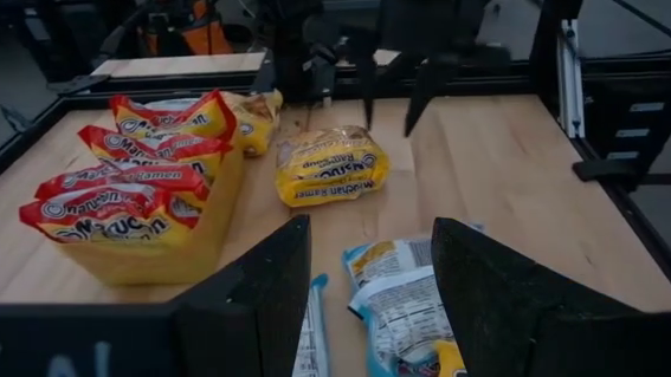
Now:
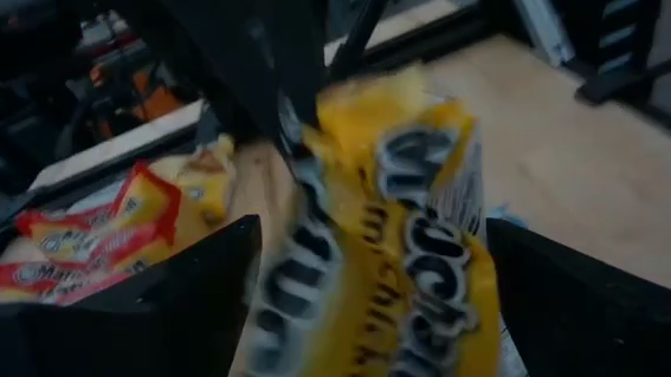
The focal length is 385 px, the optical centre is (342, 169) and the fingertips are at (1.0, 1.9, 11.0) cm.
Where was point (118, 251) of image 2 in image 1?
[184, 150]
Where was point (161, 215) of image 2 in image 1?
[219, 136]
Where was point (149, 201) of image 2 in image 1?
[214, 122]
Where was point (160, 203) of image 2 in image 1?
[220, 127]
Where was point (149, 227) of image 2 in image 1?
[210, 142]
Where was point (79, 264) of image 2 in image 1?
[150, 148]
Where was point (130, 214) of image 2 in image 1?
[196, 126]
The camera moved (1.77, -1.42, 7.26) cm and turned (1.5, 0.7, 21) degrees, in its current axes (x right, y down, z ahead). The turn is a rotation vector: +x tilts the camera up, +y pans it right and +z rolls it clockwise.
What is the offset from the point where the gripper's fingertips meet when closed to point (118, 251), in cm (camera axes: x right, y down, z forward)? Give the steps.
In image 1: (184, 150)
Lens distortion: small
With the camera's turn undone = (184, 150) rotated by (-1.5, -0.7, -21) degrees = (184, 219)
Disparity in x = 184 − 118 = 66 px
Pixels from centre = 184 − 342 = -158 px
Depth = (focal length × move right − pixels from centre × move ahead) ÷ disparity = (385 × 1.77 − (-158) × 7.26) ÷ 66 = (681.45 − (-1147.08)) ÷ 66 = 1828.53 ÷ 66 = 27.7 cm
Right of the camera ≈ -16.3 cm
Down from the camera ≈ 6.0 cm
Offset = (right, down, depth) − fingertips = (-16.3, 6.0, 27.7) − (1.0, 1.9, 11.0) = (-17.3, 4.1, 16.7) cm
Would closing now pinch that exact spot? no
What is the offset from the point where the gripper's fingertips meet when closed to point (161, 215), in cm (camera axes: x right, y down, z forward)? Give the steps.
In image 1: (219, 136)
Lens distortion: small
With the camera's turn undone = (219, 136) rotated by (-1.5, -0.7, -21) degrees = (212, 193)
Disparity in x = 212 − 161 = 51 px
Pixels from centre = 212 − 342 = -130 px
Depth = (focal length × move right − pixels from centre × move ahead) ÷ disparity = (385 × 1.77 − (-130) × 7.26) ÷ 51 = (681.45 − (-943.8)) ÷ 51 = 1625.25 ÷ 51 = 31.9 cm
Right of the camera ≈ -15.1 cm
Down from the camera ≈ 3.9 cm
Offset = (right, down, depth) − fingertips = (-15.1, 3.9, 31.9) − (1.0, 1.9, 11.0) = (-16.1, 2.0, 20.9) cm
Would closing now pinch that exact spot? no
